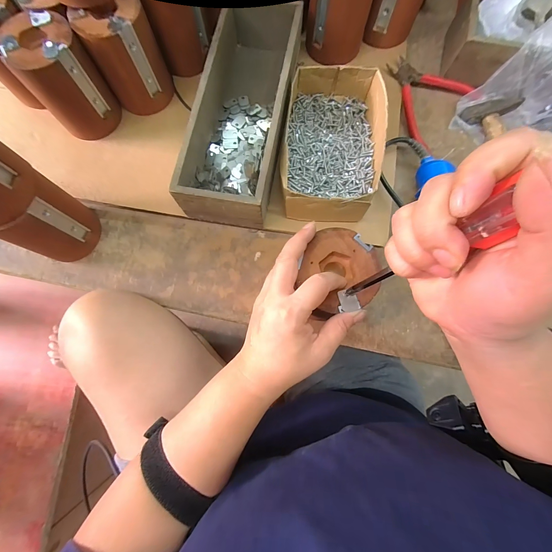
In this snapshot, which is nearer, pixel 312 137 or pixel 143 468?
pixel 143 468

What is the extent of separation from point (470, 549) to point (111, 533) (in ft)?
0.724

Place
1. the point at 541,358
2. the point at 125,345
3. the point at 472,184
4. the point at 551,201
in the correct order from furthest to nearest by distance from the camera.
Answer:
the point at 125,345 > the point at 541,358 > the point at 472,184 > the point at 551,201

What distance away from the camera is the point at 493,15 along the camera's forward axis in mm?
333

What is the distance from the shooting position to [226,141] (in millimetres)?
353

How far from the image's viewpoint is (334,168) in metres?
0.328

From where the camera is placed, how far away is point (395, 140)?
1.184 ft

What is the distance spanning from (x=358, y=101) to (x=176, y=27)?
0.828 ft

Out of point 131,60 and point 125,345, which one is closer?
point 125,345

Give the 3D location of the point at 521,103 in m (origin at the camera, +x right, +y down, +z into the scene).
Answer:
(0.332, -0.233, 0.376)

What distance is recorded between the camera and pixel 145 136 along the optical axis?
370 millimetres

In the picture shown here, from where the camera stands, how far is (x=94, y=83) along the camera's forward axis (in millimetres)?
321

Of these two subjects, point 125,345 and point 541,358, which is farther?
point 125,345

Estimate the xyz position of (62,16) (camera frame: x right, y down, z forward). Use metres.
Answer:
(-0.231, -0.280, 0.285)

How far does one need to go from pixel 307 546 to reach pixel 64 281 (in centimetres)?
37.7

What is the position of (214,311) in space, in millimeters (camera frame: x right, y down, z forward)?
(-77, 45, 326)

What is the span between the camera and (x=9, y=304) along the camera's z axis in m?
0.544

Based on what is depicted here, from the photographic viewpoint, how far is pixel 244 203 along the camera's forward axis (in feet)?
0.921

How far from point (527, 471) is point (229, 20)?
54.7 centimetres

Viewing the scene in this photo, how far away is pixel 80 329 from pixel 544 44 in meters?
0.611

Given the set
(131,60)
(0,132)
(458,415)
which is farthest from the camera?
(0,132)

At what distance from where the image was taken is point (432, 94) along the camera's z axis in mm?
396

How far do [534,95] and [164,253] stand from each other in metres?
0.531
